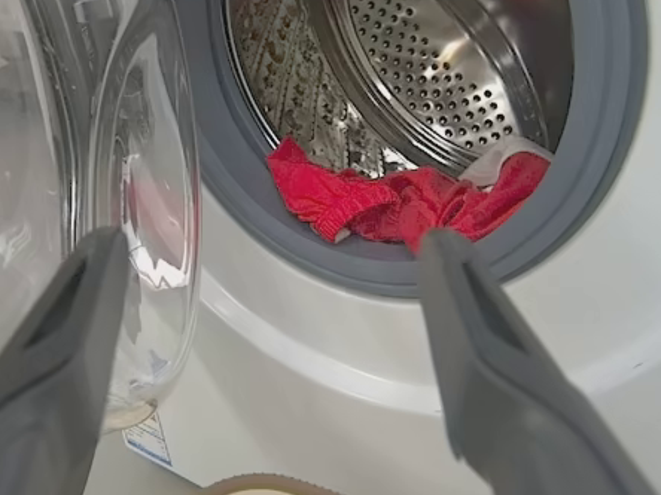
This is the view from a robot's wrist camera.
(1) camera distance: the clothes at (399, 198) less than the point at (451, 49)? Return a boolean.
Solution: True
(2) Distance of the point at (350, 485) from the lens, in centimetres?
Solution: About 60.4 centimetres.
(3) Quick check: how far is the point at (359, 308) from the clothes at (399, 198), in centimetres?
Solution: About 8.6 centimetres.
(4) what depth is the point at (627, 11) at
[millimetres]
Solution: About 354 millimetres.
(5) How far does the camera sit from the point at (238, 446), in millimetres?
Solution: About 672 millimetres.
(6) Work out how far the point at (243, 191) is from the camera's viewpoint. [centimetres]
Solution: About 55.6 centimetres.
